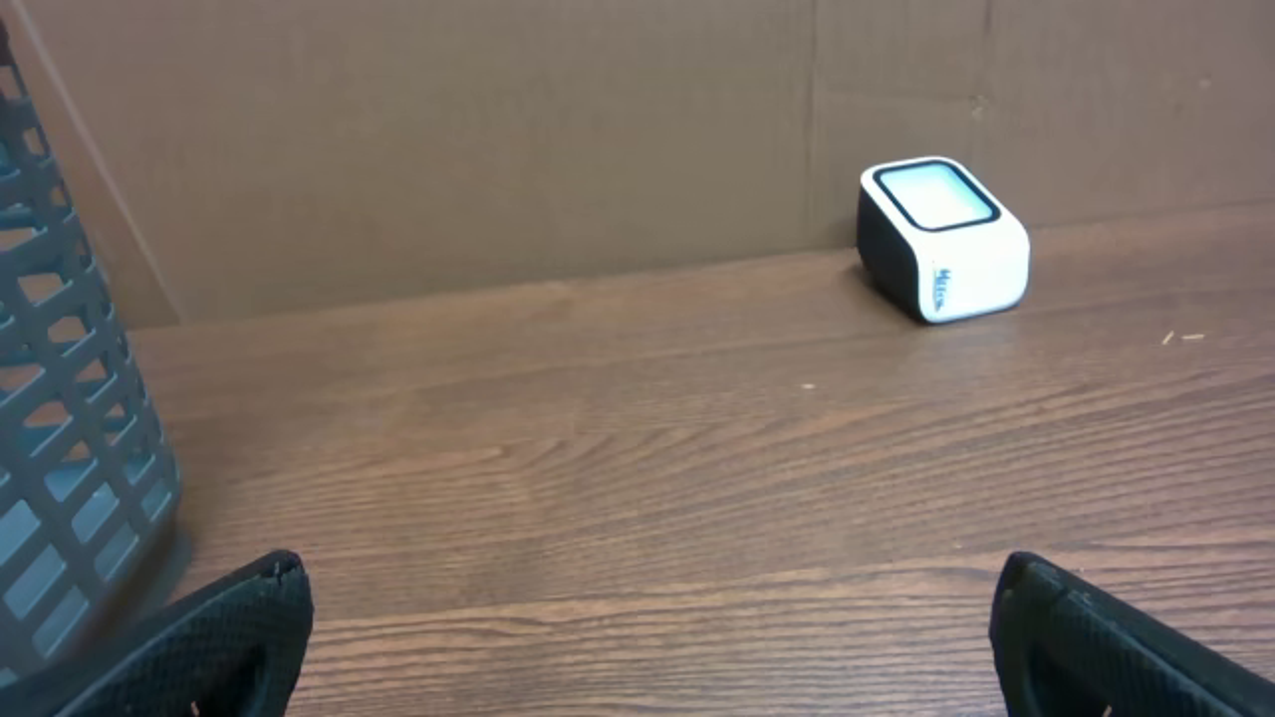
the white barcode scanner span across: 121 millimetres.
